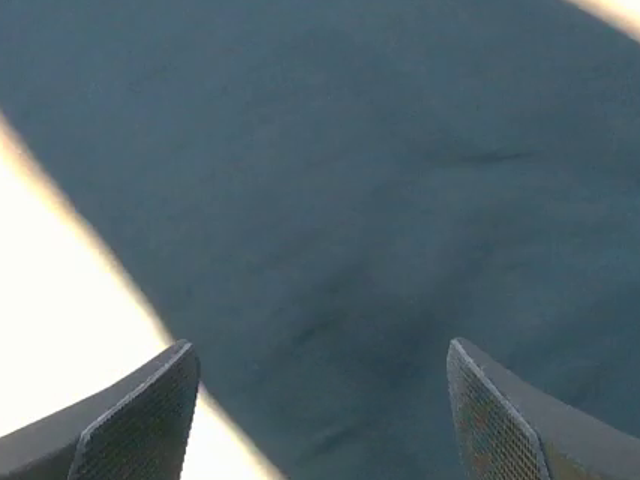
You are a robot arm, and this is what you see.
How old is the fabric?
I can't tell the fabric's age from a photo.
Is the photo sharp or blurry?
Rather blurry
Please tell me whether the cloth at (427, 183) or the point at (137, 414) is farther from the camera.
cloth at (427, 183)
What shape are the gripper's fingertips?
Tapered, with angled ends
